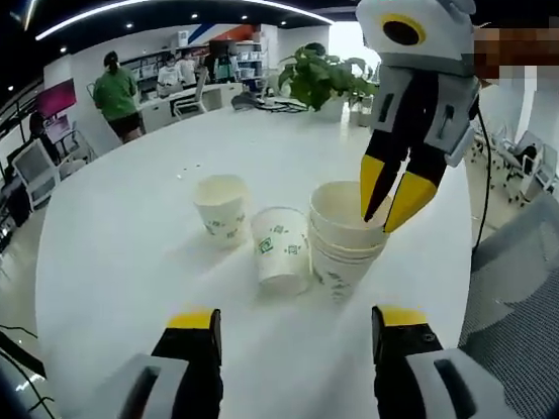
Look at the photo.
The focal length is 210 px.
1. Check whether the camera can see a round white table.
yep
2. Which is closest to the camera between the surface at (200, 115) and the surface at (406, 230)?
Pretty sure it's the surface at (406, 230).
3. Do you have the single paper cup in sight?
yep
